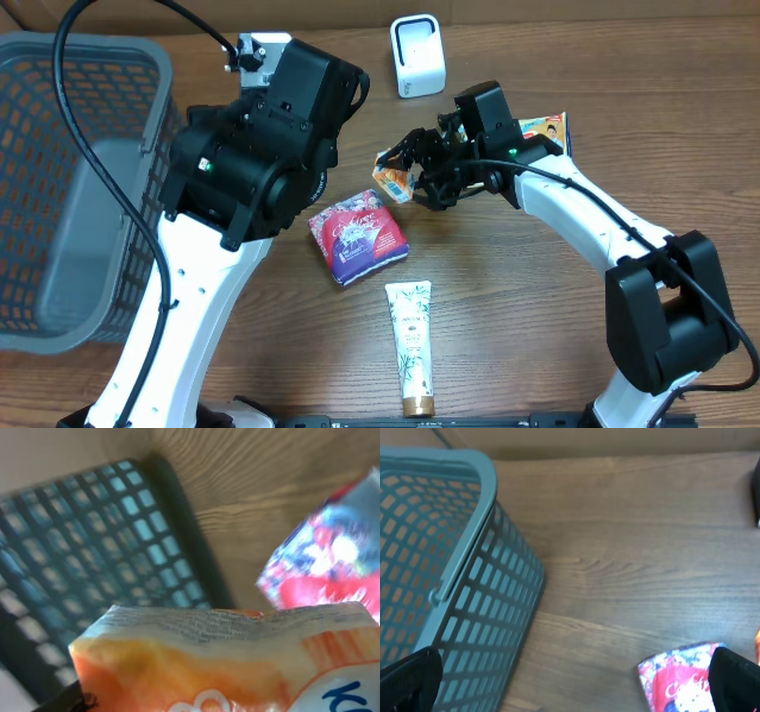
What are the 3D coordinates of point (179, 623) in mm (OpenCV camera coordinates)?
(-2, 13, 79)

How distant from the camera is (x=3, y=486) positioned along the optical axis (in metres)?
0.764

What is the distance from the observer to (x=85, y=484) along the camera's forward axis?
392 millimetres

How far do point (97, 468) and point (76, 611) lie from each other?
0.174 m

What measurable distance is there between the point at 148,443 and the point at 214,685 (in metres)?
0.444

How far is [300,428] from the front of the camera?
0.203 meters

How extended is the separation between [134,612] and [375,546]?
0.112m

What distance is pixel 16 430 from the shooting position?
772 mm

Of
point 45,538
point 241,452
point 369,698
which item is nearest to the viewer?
point 369,698

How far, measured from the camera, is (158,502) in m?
0.425

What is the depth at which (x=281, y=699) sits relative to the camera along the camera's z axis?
65mm

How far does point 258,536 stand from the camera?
324 mm

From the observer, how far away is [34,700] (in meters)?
0.374

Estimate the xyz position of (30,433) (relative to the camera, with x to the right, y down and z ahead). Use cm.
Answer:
(-36.3, -31.6, 78.1)

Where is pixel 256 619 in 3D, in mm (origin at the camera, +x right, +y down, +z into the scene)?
(17, 12, 79)

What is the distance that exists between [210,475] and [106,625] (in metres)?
0.291

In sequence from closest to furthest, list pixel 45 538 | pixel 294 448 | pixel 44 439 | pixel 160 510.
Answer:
pixel 294 448 → pixel 45 538 → pixel 160 510 → pixel 44 439

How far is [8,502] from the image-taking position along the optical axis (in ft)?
1.197

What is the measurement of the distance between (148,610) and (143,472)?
14.22 inches

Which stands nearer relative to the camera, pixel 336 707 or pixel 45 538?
pixel 336 707

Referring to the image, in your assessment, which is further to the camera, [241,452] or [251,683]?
[241,452]

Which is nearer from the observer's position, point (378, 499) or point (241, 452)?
point (378, 499)

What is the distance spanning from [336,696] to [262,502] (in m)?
0.243
